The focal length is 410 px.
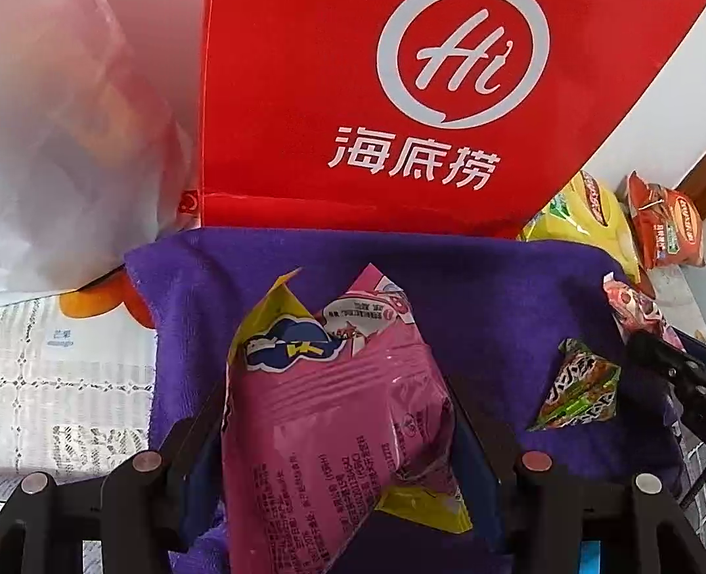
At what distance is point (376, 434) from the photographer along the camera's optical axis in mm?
87

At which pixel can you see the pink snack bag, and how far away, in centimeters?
(328, 440), 8.6 centimeters

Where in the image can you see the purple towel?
(479, 296)

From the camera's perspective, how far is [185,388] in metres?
0.164

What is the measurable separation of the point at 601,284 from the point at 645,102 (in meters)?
0.236

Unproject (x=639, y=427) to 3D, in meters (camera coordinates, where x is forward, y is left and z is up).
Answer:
(0.243, -0.225, -0.110)

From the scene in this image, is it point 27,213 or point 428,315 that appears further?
point 428,315

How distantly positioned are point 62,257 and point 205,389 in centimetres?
10.0

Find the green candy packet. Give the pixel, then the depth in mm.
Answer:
[577, 396], 221 mm

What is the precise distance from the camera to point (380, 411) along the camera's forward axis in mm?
89

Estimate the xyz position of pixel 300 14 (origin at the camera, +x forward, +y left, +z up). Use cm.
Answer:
(12.7, 1.9, 10.3)

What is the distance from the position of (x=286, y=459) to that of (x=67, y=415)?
6.17 inches

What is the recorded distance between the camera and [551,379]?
0.853 feet

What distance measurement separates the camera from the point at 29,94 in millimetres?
93

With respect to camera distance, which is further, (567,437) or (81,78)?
(567,437)

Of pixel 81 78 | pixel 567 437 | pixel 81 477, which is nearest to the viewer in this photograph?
pixel 81 78

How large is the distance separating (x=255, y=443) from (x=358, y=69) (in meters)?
0.148

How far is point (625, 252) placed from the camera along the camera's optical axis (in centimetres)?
34.5

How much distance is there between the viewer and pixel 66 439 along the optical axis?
0.156 m

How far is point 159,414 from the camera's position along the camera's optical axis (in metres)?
0.160
